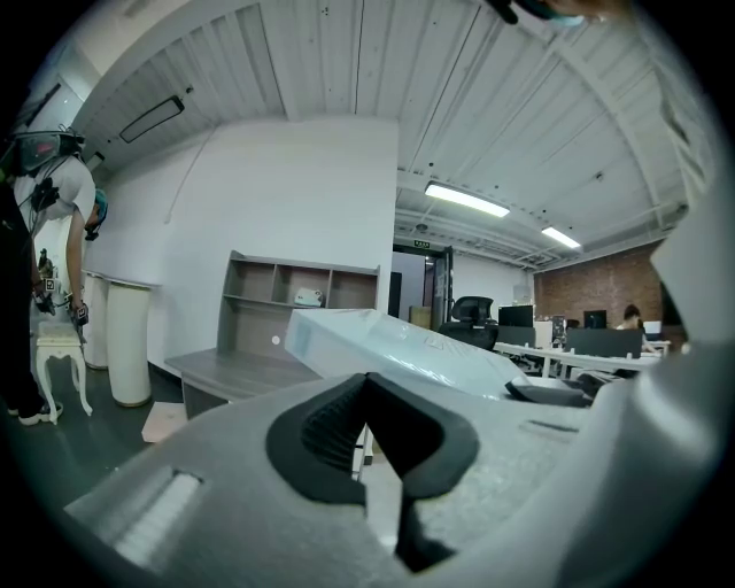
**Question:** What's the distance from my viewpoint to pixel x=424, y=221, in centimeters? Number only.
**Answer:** 283.2

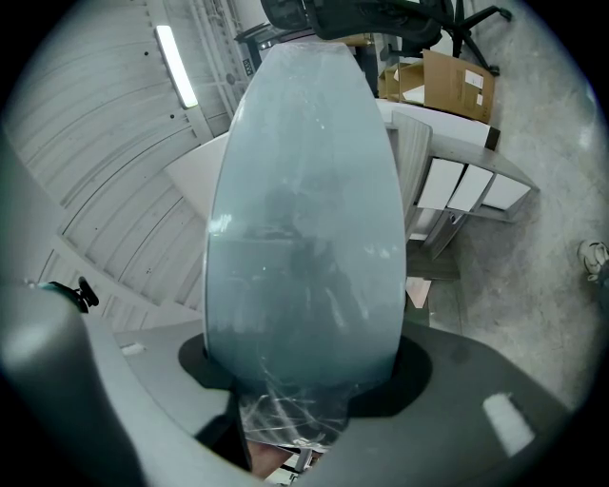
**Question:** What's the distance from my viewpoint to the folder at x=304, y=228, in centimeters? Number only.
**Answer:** 6.5

